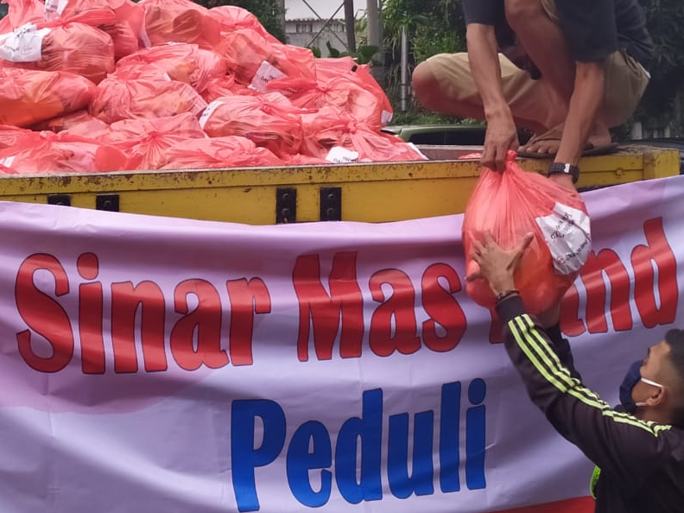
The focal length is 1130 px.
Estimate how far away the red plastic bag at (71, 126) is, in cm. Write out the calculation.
Opposite edges: (42, 124), (105, 132)
True size ≈ 23.7 cm
Apparent size = √((105 - 42)² + (132 - 124)²) = 64 px
Distance = focal length × true size / apparent size = 1130 × 23.7 / 64 = 418.5 cm
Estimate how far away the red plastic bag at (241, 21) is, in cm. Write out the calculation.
Opposite edges: (208, 10), (283, 43)
True size ≈ 38.0 cm
Apparent size = √((283 - 208)² + (43 - 10)²) = 82 px
Distance = focal length × true size / apparent size = 1130 × 38.0 / 82 = 523.7 cm
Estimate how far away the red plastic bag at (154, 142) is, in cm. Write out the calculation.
Opposite edges: (101, 141), (203, 131)
True size ≈ 35.4 cm
Apparent size = √((203 - 101)² + (141 - 131)²) = 102 px
Distance = focal length × true size / apparent size = 1130 × 35.4 / 102 = 392.2 cm
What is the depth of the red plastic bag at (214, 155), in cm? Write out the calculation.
Opposite edges: (159, 163), (281, 159)
True size ≈ 39.6 cm
Apparent size = √((281 - 159)² + (163 - 159)²) = 122 px
Distance = focal length × true size / apparent size = 1130 × 39.6 / 122 = 366.8 cm
